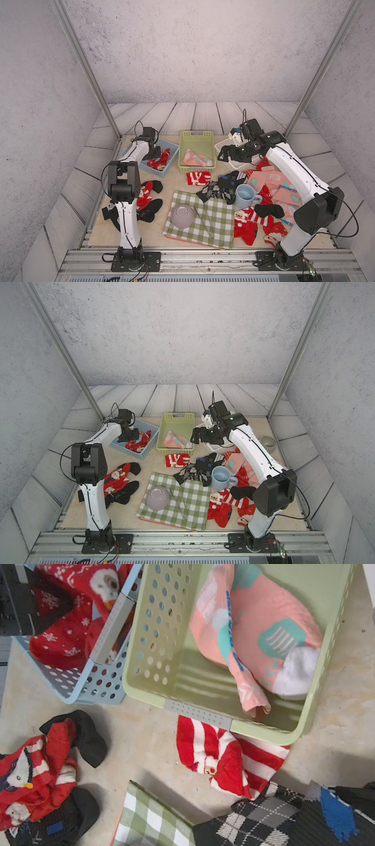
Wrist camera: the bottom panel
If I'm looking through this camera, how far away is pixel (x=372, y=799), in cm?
21.2 centimetres

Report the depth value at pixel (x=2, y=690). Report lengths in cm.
67.8 centimetres

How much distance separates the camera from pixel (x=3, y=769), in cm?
48.4 centimetres

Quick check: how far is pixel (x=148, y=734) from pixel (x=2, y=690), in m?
0.416 metres

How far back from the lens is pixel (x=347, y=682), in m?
0.276 metres

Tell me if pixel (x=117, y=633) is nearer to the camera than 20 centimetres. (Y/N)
N

